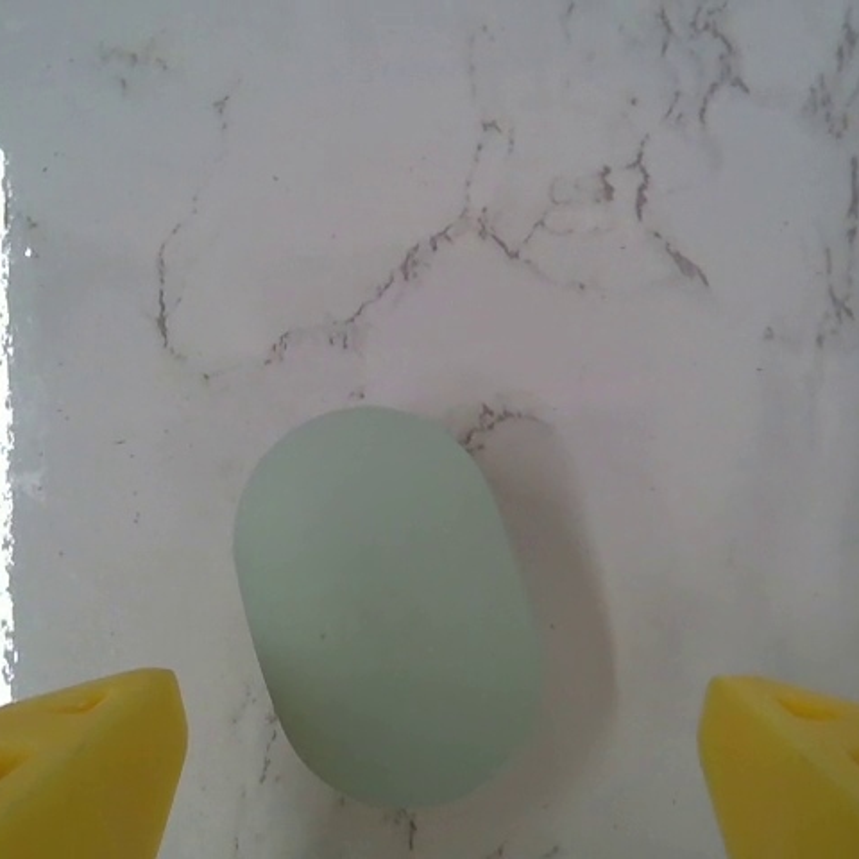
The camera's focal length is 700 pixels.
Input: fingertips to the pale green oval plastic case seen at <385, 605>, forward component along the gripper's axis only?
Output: 0.9 cm forward.
